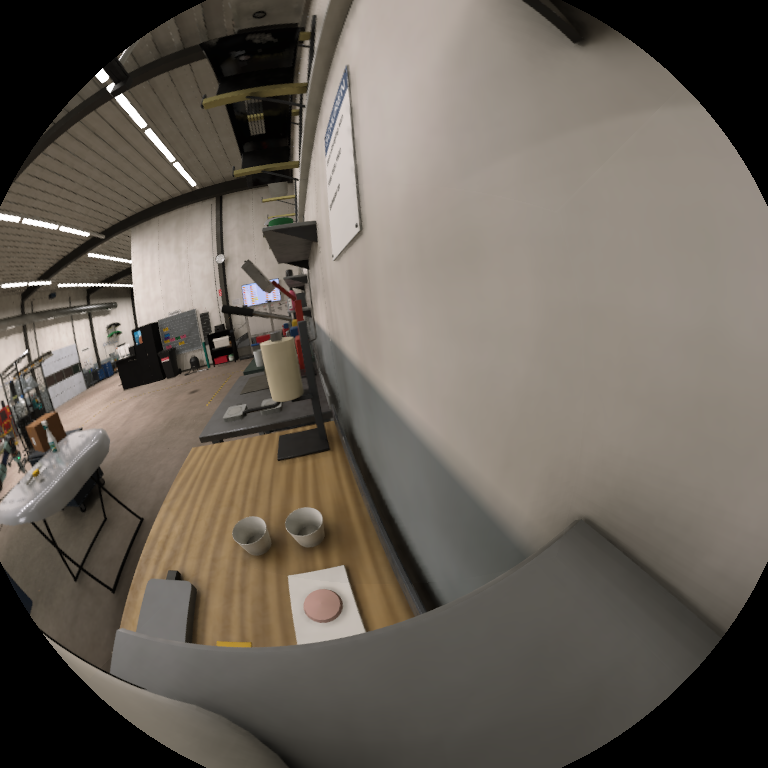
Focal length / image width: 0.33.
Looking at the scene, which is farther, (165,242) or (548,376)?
(165,242)

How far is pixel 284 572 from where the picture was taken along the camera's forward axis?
1.397ft

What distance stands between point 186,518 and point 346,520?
0.514 m

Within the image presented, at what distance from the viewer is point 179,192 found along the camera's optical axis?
15.140ft

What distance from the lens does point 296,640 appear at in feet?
0.901

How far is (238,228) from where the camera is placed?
20.237 feet

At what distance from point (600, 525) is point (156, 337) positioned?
32.043ft

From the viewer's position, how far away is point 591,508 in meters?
0.083

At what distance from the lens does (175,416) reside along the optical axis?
3421 millimetres

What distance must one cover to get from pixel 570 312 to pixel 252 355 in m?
8.183

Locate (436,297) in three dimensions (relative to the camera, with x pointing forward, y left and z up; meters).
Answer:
(0.192, -0.042, 0.069)

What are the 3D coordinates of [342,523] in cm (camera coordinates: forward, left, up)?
(57.2, 10.5, -35.2)

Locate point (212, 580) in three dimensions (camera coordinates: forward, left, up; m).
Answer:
(0.368, 0.396, -0.454)

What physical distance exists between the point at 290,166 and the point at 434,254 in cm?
212.1

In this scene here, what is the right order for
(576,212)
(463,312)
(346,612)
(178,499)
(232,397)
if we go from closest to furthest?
(576,212)
(463,312)
(346,612)
(178,499)
(232,397)

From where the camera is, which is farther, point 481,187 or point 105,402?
point 105,402

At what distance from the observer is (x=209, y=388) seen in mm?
4756

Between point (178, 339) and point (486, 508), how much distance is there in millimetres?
9499

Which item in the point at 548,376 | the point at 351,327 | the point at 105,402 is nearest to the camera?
the point at 548,376

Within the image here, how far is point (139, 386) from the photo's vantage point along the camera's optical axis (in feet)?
19.479

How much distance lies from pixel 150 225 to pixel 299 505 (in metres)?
10.531

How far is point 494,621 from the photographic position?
5.4cm

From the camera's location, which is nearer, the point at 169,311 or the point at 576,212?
the point at 576,212
